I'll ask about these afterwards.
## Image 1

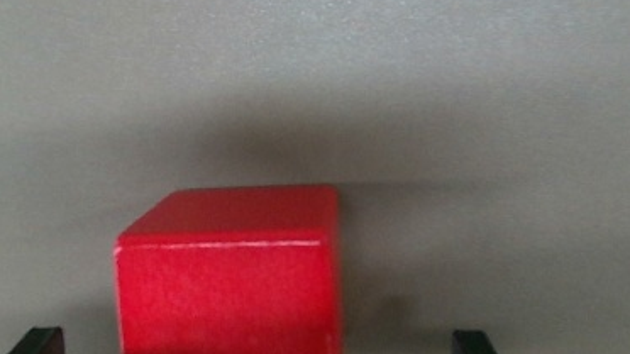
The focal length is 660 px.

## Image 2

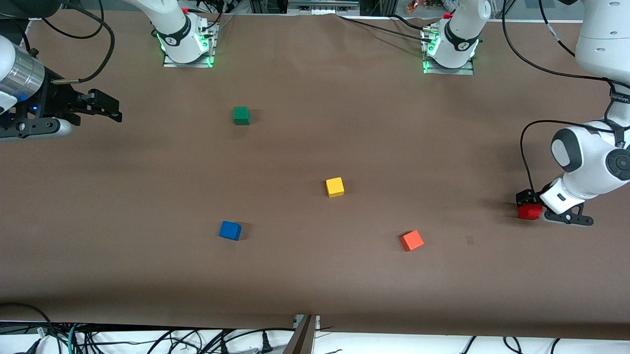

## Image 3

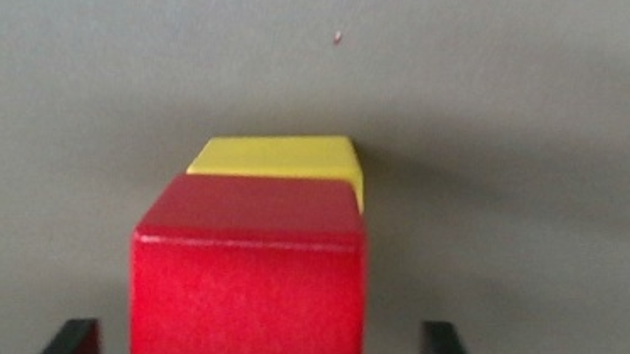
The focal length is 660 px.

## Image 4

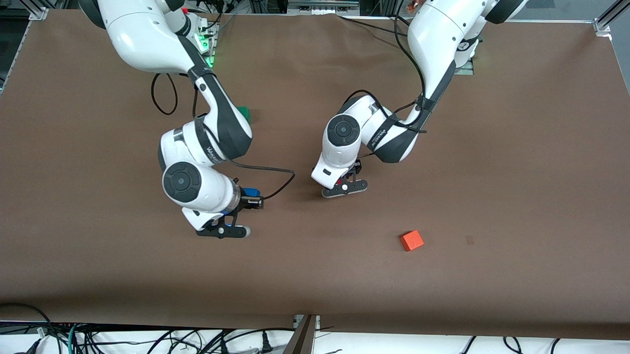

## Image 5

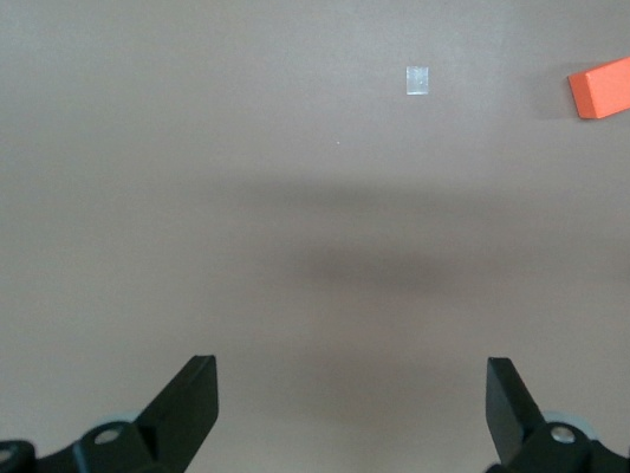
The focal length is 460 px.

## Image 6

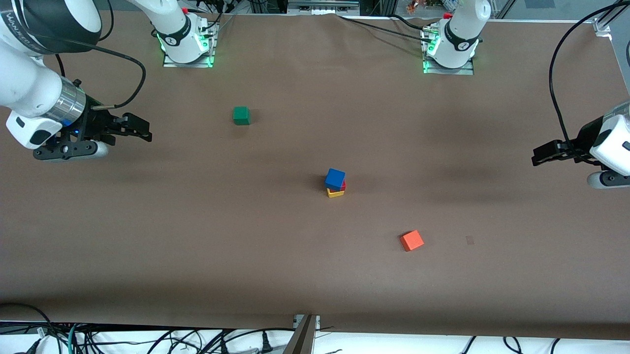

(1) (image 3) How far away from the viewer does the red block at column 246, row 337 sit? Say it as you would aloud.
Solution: thirteen centimetres
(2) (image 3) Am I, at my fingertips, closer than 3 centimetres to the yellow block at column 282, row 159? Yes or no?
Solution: no
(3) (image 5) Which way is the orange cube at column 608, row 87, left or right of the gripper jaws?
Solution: right
